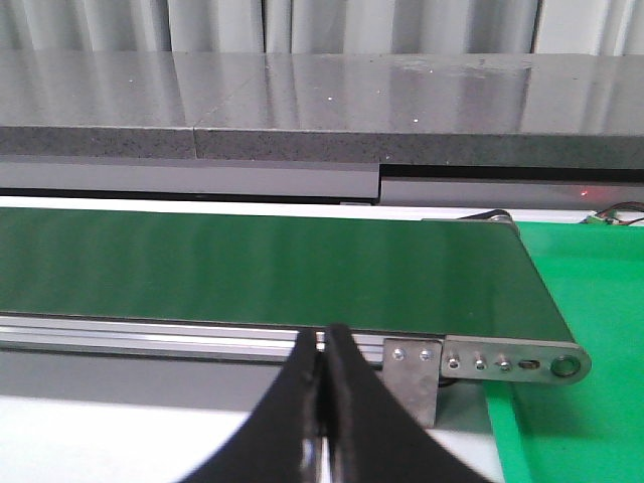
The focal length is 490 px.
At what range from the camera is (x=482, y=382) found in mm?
306

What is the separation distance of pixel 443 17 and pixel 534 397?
0.958 meters

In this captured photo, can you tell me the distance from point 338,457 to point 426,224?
0.340 meters

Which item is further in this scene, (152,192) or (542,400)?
(152,192)

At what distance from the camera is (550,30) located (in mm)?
1034

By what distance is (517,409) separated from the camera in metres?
0.317

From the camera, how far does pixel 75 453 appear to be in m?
0.302

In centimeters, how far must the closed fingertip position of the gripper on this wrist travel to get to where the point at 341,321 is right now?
18.5

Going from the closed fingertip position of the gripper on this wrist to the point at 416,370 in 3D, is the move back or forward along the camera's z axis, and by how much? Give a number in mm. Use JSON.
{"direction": "forward", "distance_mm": 176}

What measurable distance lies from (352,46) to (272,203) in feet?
2.133

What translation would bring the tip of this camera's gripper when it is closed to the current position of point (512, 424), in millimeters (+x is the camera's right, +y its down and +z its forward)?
(103, 75, 159)

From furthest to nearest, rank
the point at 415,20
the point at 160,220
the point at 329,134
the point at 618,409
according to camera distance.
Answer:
the point at 415,20, the point at 329,134, the point at 160,220, the point at 618,409

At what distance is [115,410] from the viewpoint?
0.333 meters

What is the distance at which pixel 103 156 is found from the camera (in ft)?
1.967

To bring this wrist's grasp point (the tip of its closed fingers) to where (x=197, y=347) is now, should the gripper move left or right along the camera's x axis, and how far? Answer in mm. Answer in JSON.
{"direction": "left", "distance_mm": 81}

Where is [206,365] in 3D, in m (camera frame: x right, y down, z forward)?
(-0.089, 0.101, 0.370)

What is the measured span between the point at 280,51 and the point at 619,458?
1.030 m

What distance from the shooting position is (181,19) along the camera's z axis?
43.67 inches

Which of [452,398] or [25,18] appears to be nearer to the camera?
[452,398]

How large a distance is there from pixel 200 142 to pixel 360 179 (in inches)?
7.70

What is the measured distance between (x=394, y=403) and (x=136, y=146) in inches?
22.67

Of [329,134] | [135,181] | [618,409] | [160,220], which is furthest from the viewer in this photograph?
[135,181]

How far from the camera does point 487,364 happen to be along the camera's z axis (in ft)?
0.927

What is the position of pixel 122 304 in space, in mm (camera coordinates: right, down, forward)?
(-132, 48, 321)

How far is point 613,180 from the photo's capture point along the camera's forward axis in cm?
57.6

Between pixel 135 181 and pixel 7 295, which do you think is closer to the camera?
pixel 7 295

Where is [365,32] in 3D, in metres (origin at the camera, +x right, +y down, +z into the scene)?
(0.089, -0.444, 1.109)
